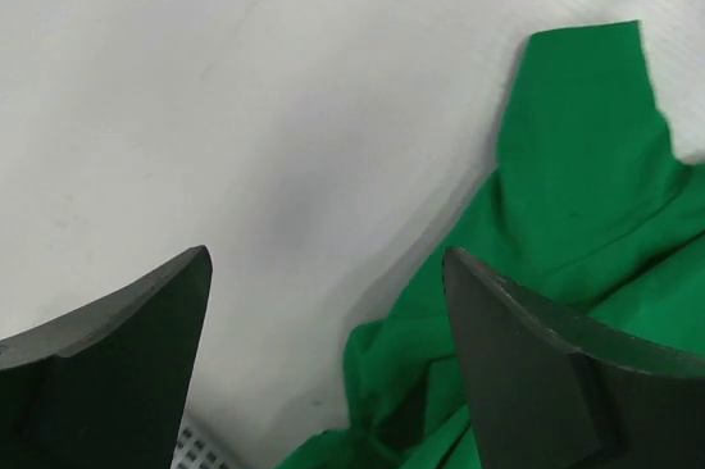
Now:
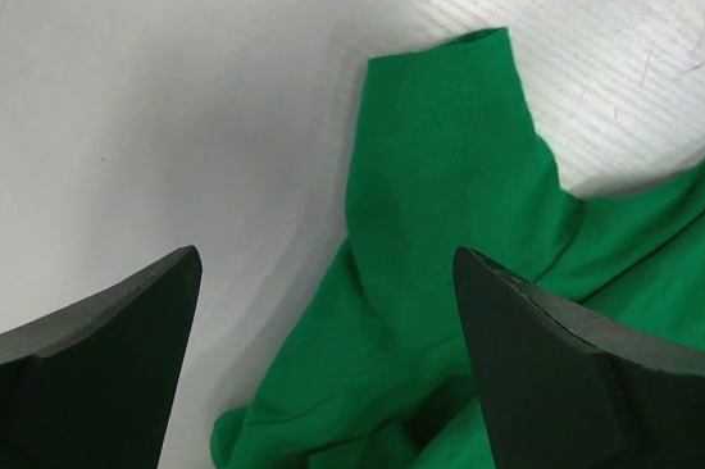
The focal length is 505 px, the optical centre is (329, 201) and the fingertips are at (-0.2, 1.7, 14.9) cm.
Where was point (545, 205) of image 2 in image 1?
[659, 162]
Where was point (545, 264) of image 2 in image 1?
[656, 206]
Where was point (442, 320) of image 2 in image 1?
[565, 247]
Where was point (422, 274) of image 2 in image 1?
[553, 204]
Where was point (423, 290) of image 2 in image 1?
[553, 217]
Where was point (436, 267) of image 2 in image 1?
[564, 198]
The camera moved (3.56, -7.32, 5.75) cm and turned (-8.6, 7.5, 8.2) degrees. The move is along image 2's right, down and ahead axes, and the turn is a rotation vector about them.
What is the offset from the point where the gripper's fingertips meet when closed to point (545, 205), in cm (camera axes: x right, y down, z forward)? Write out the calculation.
Match in image 1: (659, 162)
Lens distortion: small
Without the rotation = (659, 162) rotated by (8.6, -7.5, -8.2) degrees = (566, 49)
Disparity in y = 49 - 205 = -156 px
Pixels from centre = 49 - 201 = -152 px
Depth = (focal length · move down - pixels from centre · move ahead) / disparity = (505 · (-7.32) - (-152) · 5.75) / (-156) = (-3696.6 - (-874)) / (-156) = -2822.6 / (-156) = 18.1 cm
Right of the camera = (x - centre x) · depth / focal length = (545 - 329) · 18.1 / 505 = 7.7 cm
Down from the camera = (y - centre y) · depth / focal length = (205 - 201) · 18.1 / 505 = 0.1 cm
From the fingertips = (right, down, depth) - fingertips = (7.7, 0.1, 18.1) - (-0.2, 1.7, 14.9) = (7.9, -1.6, 3.2) cm
Would the fingertips close on that exact spot? no
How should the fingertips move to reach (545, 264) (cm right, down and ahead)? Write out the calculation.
Match in image 1: (656, 206)
Lens distortion: small
Without the rotation = (656, 206) rotated by (8.6, -7.5, -8.2) degrees = (566, 92)
Disparity in y = 92 - 264 = -172 px
Pixels from centre = 92 - 201 = -109 px
Depth = (focal length · move down - pixels from centre · move ahead) / disparity = (505 · (-7.32) - (-109) · 5.75) / (-172) = (-3696.6 - (-626.75)) / (-172) = -3069.85 / (-172) = 17.8 cm
Right of the camera = (x - centre x) · depth / focal length = (545 - 329) · 17.8 / 505 = 7.6 cm
Down from the camera = (y - centre y) · depth / focal length = (264 - 201) · 17.8 / 505 = 2.2 cm
From the fingertips = (right, down, depth) - fingertips = (7.6, 2.2, 17.8) - (-0.2, 1.7, 14.9) = (7.8, 0.5, 2.9) cm
Would the fingertips close on that exact spot? no
